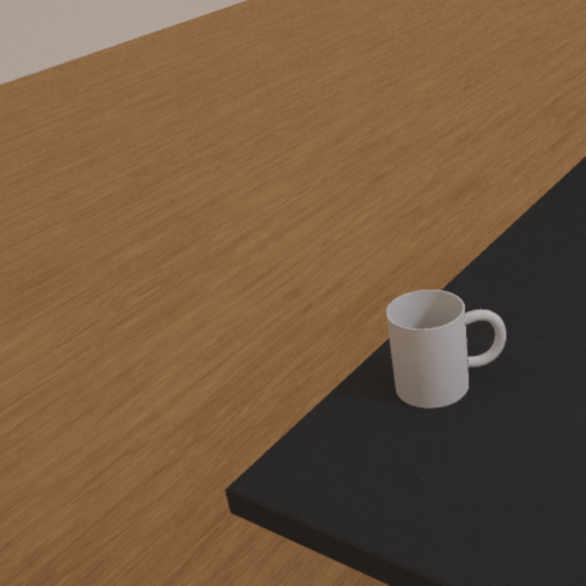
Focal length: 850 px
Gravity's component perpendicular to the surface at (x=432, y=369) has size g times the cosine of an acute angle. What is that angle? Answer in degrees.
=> approximately 89°
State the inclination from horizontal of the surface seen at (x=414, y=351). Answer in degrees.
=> approximately 89°
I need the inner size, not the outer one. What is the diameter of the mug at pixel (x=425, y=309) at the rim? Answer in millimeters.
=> approximately 67 mm
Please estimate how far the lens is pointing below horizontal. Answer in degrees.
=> approximately 28°
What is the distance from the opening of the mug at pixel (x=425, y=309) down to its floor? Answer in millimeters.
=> approximately 80 mm
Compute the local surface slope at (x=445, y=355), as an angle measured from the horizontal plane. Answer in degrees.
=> approximately 89°
